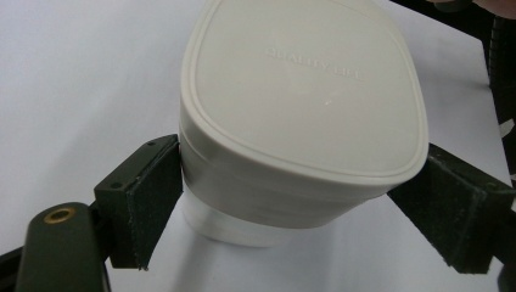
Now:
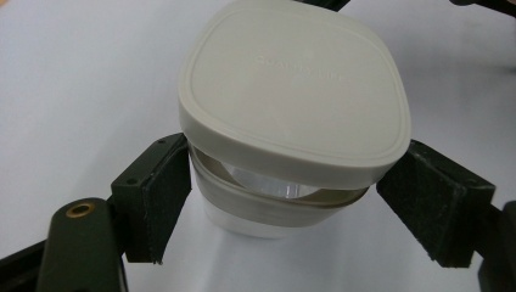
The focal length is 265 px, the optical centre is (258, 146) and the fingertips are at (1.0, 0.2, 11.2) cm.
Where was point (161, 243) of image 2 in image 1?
[147, 245]
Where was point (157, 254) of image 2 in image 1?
[142, 256]
